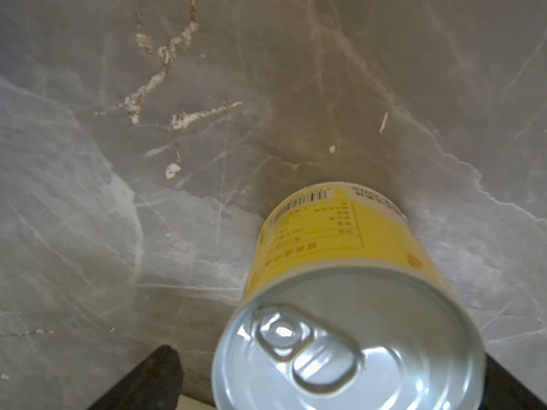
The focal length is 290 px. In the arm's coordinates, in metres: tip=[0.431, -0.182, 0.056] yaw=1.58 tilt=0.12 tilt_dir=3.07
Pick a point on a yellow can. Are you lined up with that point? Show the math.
Yellow can: pixel (348, 363)
Spot straight below the gripper: (314, 363)
Gap right in the image ≈ 0.009 m
Gap up in the image ≈ 0.013 m
Image right, in the arm's axes = (cos(yaw), sin(yaw)) = (cos(1.58), sin(1.58)) = (-0.009, 1.000)
Image up, in the arm's axes = (-sin(yaw), cos(yaw)) = (-1.000, -0.009)
Move = gap right · image right + gap up · image up = 0.009 · (-0.009, 1.000) + 0.013 · (-1.000, -0.009) = (-0.013, 0.009) m
Target = tip + move = (0.431, -0.182) + (-0.013, 0.009) = (0.418, -0.173) m
Length of the move = √((-0.013)² + 0.009²) = 0.016 m
Lined up (within 0.02 m)? 0.016 < 0.02, so yes
